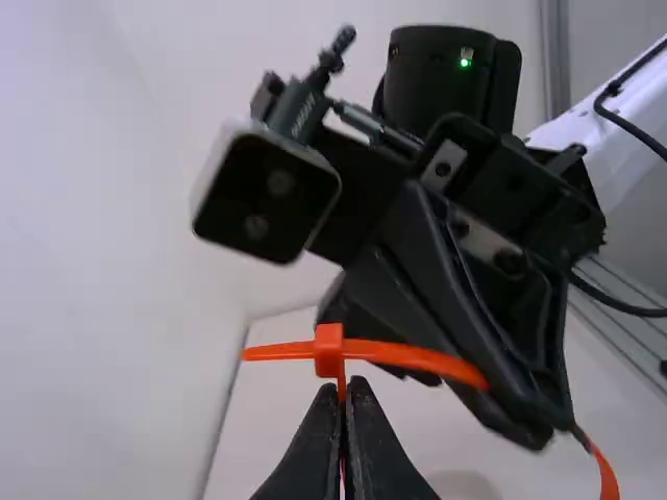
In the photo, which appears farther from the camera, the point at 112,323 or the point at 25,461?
the point at 112,323

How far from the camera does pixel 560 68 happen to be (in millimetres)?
787

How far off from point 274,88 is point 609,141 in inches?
8.03

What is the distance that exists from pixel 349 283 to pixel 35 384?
1.370 feet

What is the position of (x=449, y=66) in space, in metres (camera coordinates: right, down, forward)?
(0.053, -0.094, 0.202)

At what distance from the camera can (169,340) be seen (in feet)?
2.175

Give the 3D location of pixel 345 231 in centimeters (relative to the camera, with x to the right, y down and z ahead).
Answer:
(0.1, -0.9, 16.5)

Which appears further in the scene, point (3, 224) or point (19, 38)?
point (19, 38)

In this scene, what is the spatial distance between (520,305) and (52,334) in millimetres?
489

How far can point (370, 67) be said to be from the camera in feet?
2.684

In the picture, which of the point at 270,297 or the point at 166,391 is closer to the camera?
the point at 166,391

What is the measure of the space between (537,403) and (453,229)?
0.066 m

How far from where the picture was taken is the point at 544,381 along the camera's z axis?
8.5 centimetres

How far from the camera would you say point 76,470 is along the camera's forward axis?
0.420m

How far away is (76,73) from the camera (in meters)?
0.615

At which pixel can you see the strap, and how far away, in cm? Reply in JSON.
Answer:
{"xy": [417, 360], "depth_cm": 9.0}

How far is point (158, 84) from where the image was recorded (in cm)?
81.4

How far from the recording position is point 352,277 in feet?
0.479
